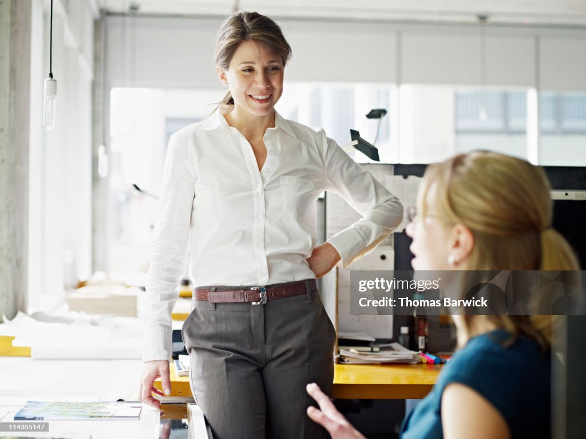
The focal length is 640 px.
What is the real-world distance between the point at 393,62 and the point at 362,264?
4.38m

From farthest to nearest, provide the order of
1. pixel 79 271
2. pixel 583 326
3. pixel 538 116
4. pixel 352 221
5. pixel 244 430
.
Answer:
1. pixel 538 116
2. pixel 79 271
3. pixel 352 221
4. pixel 244 430
5. pixel 583 326

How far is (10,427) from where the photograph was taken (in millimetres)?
1246

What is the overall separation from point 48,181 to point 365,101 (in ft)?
11.2

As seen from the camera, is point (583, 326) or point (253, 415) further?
point (253, 415)

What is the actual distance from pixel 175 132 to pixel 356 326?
1115mm

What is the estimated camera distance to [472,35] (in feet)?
20.7

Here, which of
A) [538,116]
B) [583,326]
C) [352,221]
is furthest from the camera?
[538,116]

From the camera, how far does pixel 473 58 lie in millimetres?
6312

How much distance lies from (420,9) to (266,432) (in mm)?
5394

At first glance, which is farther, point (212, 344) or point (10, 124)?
point (10, 124)

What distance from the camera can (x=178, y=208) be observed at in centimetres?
141

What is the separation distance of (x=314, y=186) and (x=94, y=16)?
200 inches

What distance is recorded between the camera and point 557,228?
80cm

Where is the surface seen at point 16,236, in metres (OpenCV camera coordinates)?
(-1.12, 0.07, 2.60)

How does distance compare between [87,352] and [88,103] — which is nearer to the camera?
[87,352]

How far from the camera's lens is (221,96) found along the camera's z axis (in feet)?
5.41

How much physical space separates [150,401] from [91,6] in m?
4.98

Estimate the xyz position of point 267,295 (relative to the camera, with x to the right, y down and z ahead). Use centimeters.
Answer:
(-5, 16, 136)

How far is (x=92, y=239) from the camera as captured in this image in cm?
590

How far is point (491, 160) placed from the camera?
71cm

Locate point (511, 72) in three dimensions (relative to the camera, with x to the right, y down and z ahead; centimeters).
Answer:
(218, -146, 636)

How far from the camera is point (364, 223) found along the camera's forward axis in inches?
63.4
